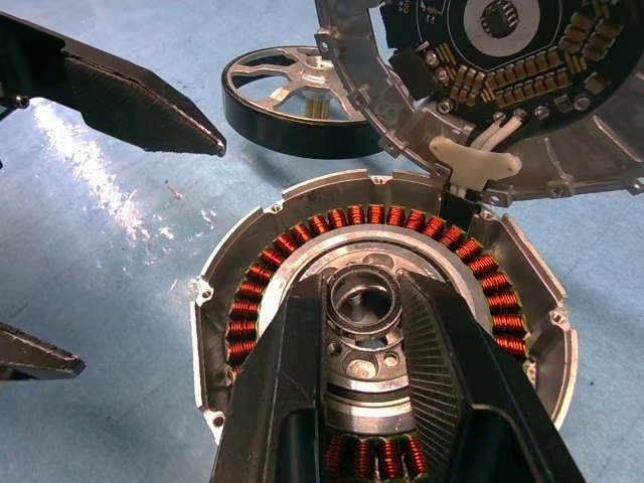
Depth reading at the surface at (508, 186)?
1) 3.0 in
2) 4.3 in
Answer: 2)
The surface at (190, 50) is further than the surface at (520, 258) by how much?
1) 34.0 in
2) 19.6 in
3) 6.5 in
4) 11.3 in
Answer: 3)
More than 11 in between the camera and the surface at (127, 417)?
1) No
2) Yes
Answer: 1)
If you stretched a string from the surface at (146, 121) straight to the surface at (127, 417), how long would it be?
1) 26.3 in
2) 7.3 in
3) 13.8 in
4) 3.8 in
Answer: 4)
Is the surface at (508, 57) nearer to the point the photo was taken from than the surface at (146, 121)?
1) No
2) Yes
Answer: 2)
